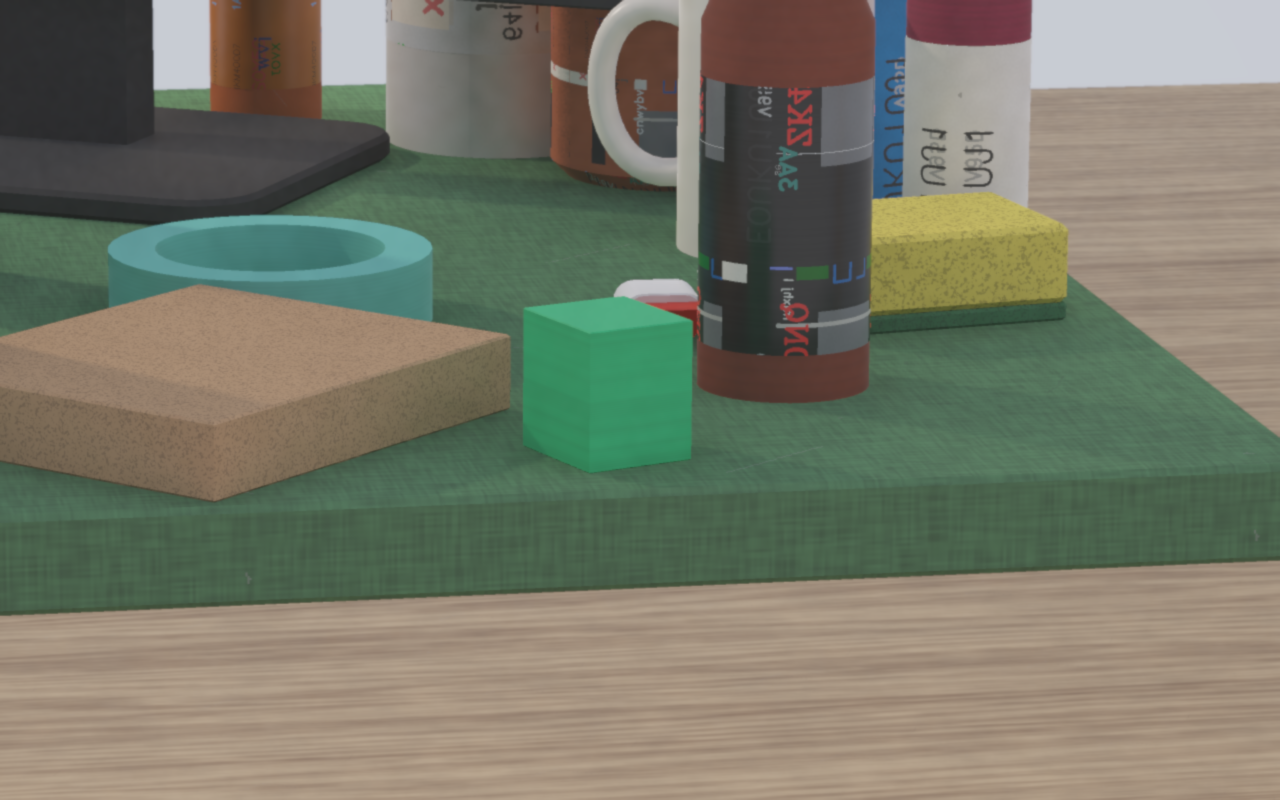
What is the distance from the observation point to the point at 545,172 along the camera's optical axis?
2.061m

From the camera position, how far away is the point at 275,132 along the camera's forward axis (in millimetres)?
2081

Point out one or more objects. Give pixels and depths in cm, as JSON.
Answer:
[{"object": "box", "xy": [235, 389], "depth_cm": 160.6}]

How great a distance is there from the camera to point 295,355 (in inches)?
64.97

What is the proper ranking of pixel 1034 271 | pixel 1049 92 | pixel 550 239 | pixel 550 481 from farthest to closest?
pixel 1049 92 > pixel 550 239 > pixel 1034 271 > pixel 550 481

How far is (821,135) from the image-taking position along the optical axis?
1681mm

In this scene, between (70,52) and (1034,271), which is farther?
(70,52)

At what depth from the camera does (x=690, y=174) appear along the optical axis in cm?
190.9

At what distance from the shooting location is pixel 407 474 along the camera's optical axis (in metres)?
1.607

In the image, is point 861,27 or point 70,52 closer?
point 861,27

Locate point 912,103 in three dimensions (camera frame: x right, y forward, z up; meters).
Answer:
(0.093, 1.877, 0.102)

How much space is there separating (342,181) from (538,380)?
426 millimetres

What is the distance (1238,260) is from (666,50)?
3.731 meters

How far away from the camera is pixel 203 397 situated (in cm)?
159.6

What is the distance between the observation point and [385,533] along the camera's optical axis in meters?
1.578

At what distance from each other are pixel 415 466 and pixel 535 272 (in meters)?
0.278

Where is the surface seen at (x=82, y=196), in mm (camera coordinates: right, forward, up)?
(-200, 1964, 73)

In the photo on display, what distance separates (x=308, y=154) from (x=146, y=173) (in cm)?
6.9
